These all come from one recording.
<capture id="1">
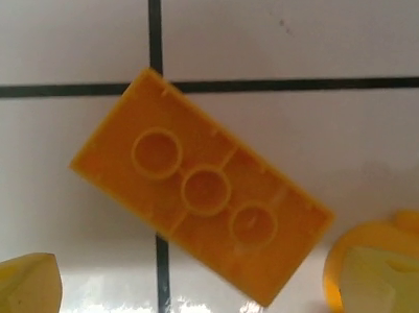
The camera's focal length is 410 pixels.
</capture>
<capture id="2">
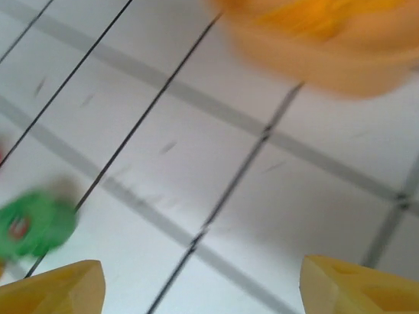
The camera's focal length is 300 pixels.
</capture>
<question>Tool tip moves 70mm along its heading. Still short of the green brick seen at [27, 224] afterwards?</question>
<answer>Yes</answer>
